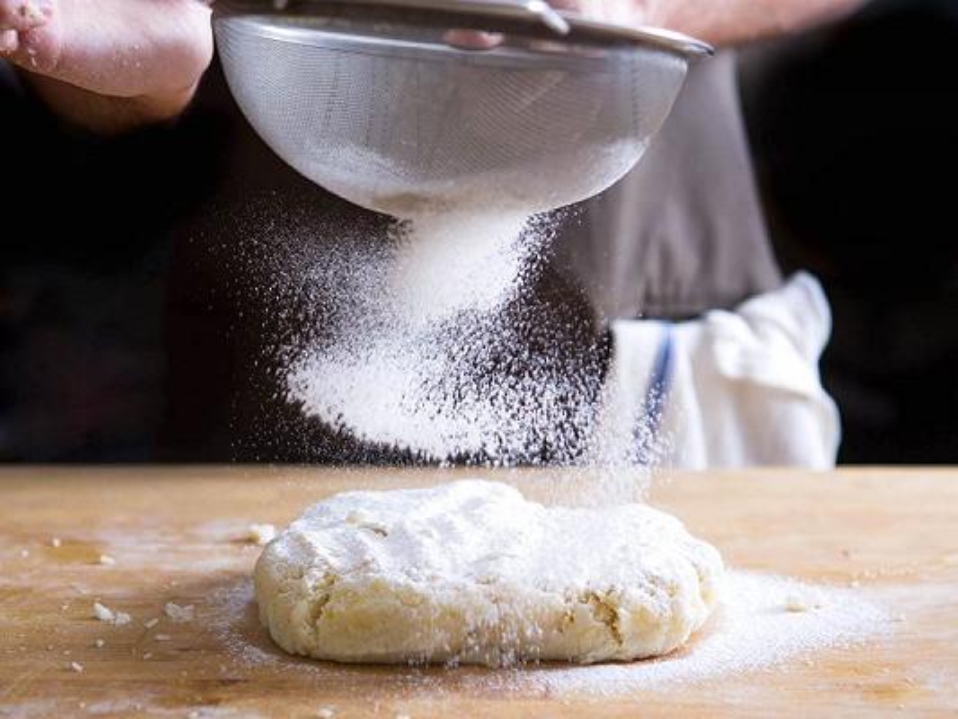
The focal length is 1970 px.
viewer distance to the white kitchen towel at pixel column 725, row 387:
46 inches
the raw dough at pixel column 482, row 577 vs point column 919, row 497 closest:
The raw dough at pixel column 482, row 577
nearer to lens (point column 452, row 423 / point column 588, row 54):
Point column 588, row 54
